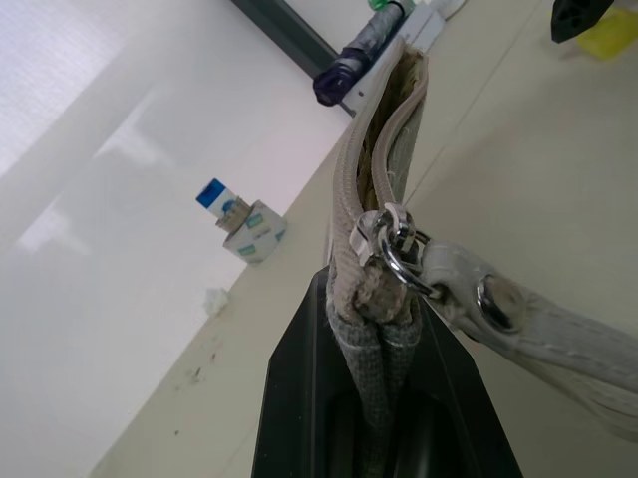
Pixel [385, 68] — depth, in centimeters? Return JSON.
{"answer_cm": 12.2}
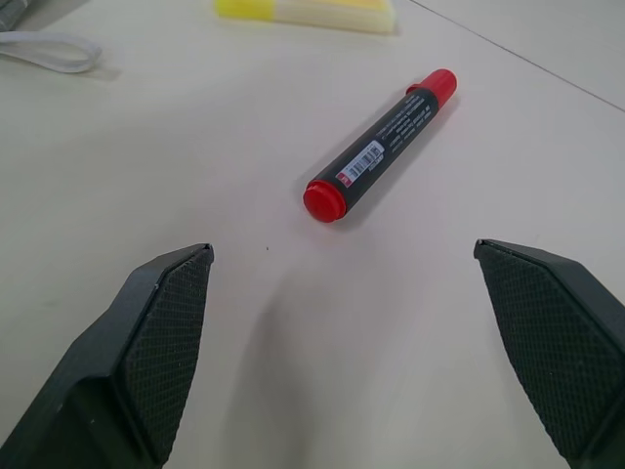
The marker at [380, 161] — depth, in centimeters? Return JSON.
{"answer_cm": 16.3}
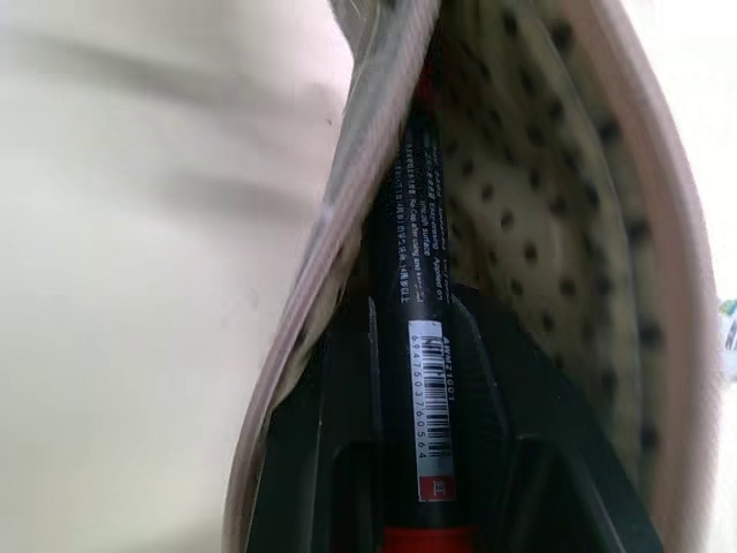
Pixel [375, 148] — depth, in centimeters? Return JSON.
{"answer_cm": 7.5}
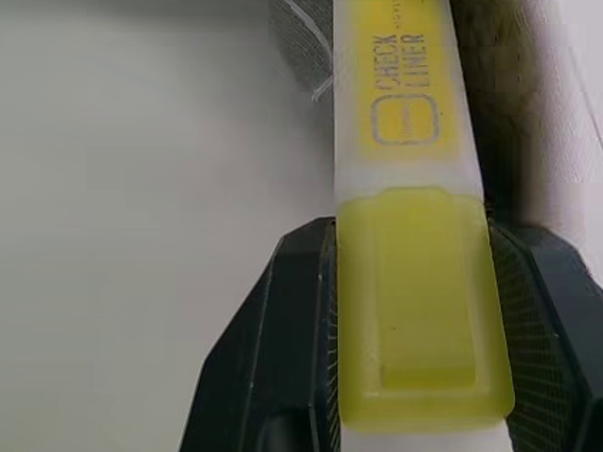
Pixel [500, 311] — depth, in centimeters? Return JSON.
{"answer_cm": 7.8}
